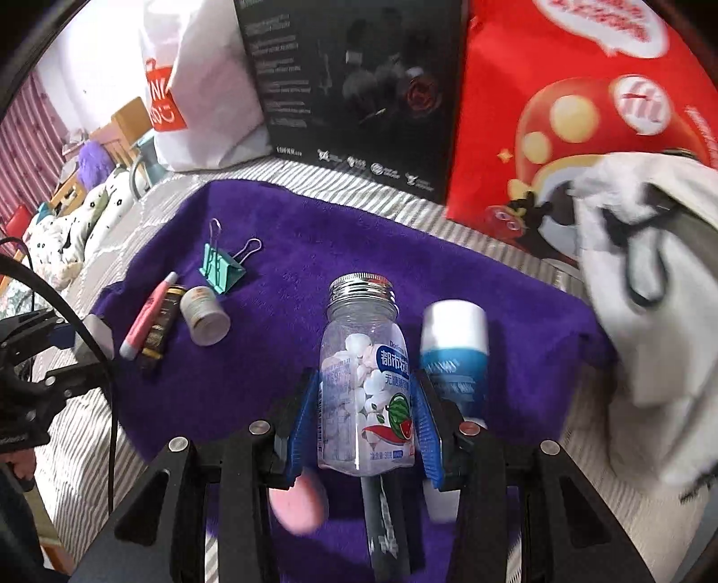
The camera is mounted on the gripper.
**Question:** Which sits further from the lens, the surface at x=218, y=261 or the point seen at x=382, y=516?
**Answer:** The surface at x=218, y=261.

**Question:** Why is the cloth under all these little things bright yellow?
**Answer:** It's purple, not yellow.

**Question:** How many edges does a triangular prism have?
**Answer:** A triangular prism has nine edges.

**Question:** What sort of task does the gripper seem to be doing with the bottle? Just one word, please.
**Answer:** Grasping

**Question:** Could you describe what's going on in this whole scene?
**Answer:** A gripper with blue pads is around a clear bottle of white and pinkish pieces, above a purple cloth scattered with small items such as a binder clip and a white-capped container. Behind the cloth are a black box, a bright red package and a white bag. A second black gripper-like device is at the left, and a cluttered room with a pink curtain shows beyond it.

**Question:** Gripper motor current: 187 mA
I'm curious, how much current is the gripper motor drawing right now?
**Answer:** The gripper motor is drawing 187 mA.

